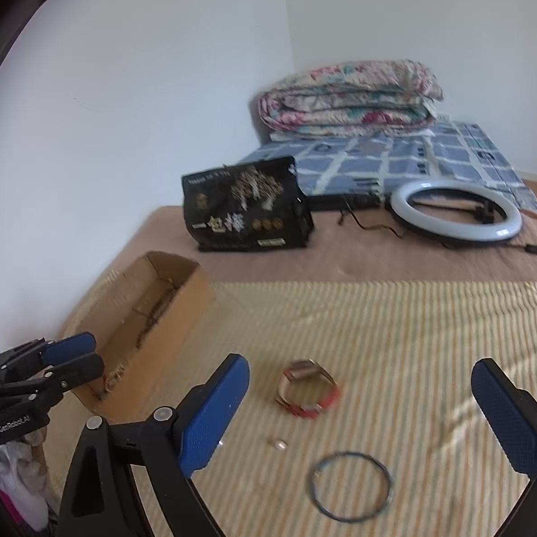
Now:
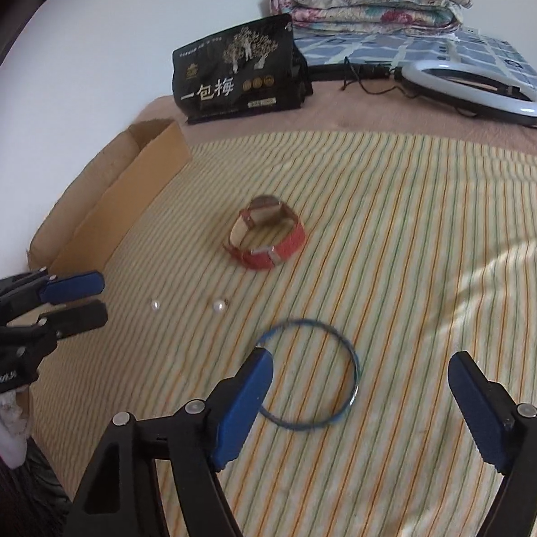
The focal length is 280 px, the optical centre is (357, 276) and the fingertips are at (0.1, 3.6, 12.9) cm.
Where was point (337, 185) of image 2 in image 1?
[355, 342]
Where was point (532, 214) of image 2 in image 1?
[507, 343]
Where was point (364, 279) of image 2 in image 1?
[386, 418]
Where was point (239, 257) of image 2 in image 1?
[290, 409]
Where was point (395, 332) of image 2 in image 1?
[412, 453]
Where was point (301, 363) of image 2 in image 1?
[350, 480]
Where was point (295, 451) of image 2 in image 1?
[354, 536]
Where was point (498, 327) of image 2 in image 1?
[482, 438]
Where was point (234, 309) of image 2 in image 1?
[293, 447]
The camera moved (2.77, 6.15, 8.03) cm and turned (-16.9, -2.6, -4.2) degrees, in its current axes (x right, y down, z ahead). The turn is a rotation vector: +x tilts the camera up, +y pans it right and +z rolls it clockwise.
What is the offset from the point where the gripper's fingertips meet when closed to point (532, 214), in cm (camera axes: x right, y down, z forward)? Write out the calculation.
In image 1: (507, 343)
Lens distortion: too large to triangulate
Depth ≈ 20.9 cm
Right of the camera ≈ 15.6 cm
Down from the camera ≈ -5.5 cm
Offset = (right, down, depth) − fingertips = (15.6, -5.5, 20.9) − (0.1, 3.6, 12.9) = (15.5, -9.1, 8.0) cm
Between the fingers? no
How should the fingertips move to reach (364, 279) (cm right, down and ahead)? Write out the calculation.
In image 1: (386, 418)
Lens distortion: too large to triangulate
Depth ≈ 19.0 cm
Right of the camera = (x − centre x) × depth / focal length = (364 − 357) × 19.0 / 280 = 0.5 cm
Down from the camera = (y − centre y) × depth / focal length = (279 − 276) × 19.0 / 280 = 0.2 cm
Offset = (right, down, depth) − fingertips = (0.5, 0.2, 19.0) − (0.1, 3.6, 12.9) = (0.4, -3.4, 6.1) cm
Between the fingers? no
